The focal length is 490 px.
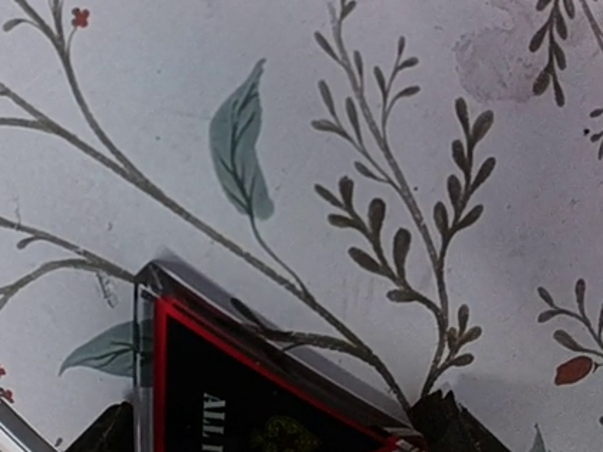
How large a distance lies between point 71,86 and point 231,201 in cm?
3.8

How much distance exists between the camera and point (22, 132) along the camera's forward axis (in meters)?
0.085

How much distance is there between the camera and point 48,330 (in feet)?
0.304

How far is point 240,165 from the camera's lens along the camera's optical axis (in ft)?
0.289

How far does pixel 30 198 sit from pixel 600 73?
0.121m

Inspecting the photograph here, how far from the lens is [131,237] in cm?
9.0

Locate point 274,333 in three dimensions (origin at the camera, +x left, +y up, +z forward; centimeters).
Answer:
(0.5, -2.1, 9.5)

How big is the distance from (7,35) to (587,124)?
0.121m

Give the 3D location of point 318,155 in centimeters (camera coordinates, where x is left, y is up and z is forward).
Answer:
(-0.3, 1.3, 8.8)

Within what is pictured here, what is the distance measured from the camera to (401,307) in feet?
0.311

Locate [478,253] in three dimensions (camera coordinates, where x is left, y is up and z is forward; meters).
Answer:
(-0.035, -0.006, 0.093)

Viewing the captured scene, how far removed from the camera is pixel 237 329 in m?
0.094

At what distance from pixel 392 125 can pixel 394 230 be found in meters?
0.020

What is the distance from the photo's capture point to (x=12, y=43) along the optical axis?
0.081 m

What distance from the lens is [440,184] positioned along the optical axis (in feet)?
0.296

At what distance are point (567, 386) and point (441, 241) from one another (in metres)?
0.052

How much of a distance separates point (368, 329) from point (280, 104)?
0.153 feet

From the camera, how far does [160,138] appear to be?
86 millimetres
